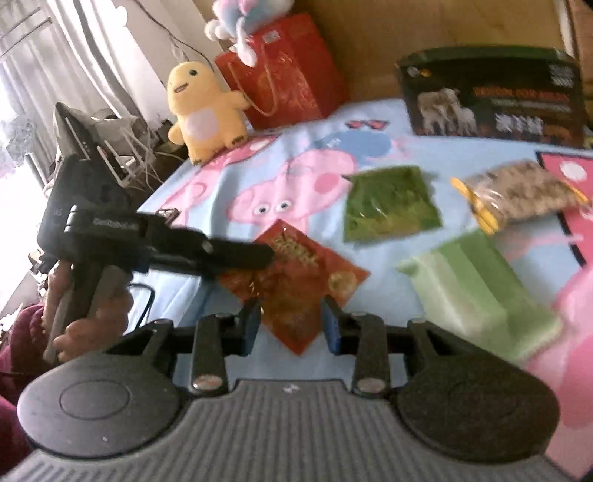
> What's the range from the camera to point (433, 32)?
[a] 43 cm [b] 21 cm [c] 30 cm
[c]
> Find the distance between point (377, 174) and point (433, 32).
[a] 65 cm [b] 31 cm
[b]
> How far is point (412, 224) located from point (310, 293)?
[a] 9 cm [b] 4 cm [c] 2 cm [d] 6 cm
[a]
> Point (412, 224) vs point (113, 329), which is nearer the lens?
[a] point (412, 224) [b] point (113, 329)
[b]
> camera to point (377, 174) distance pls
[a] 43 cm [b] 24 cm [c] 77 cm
[b]
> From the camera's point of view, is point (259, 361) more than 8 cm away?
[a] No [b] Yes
[b]
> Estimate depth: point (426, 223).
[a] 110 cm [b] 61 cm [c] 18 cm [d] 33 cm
[c]
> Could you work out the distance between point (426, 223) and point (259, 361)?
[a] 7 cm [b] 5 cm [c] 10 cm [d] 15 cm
[d]
